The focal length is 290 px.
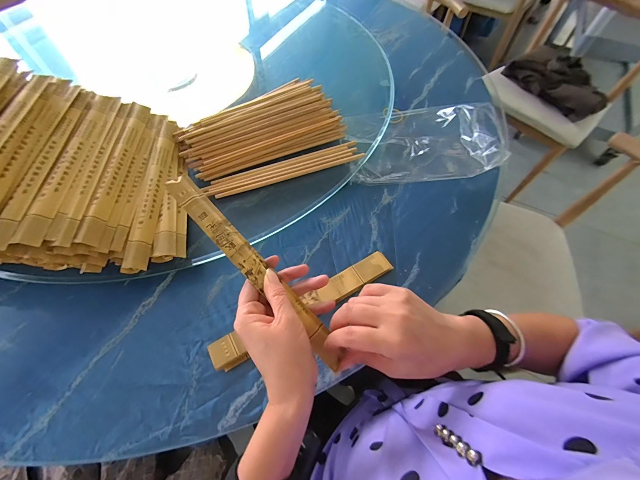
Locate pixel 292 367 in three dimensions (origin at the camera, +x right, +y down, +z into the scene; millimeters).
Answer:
(-23, 107, 246)

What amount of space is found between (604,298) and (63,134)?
1.660 meters

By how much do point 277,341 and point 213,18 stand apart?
6.348 ft

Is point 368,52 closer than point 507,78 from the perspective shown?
Yes

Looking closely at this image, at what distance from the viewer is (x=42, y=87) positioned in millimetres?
399

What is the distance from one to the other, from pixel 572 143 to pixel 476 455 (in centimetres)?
125.9

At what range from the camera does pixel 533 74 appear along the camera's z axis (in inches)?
43.42

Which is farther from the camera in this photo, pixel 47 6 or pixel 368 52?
pixel 47 6

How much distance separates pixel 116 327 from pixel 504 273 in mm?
846

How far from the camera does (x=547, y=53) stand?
107.1 centimetres

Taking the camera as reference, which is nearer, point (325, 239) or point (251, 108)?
point (325, 239)

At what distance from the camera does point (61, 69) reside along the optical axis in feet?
4.880

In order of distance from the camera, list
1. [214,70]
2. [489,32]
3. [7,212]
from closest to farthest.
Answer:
[7,212] → [214,70] → [489,32]

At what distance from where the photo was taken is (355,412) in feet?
1.577

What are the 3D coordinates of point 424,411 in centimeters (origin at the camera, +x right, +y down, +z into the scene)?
(11.1, 18.1, 30.9)

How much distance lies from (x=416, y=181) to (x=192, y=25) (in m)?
1.685

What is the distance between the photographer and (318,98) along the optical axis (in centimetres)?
54.7

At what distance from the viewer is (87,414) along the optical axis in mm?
337

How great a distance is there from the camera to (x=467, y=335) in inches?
11.30

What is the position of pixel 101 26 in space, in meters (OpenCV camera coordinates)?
(-1.037, -1.012, 1.382)

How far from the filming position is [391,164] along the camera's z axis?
536 millimetres

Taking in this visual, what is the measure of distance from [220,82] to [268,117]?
58.43 inches

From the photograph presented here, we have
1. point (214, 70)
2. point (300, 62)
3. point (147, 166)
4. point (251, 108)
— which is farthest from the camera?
point (214, 70)
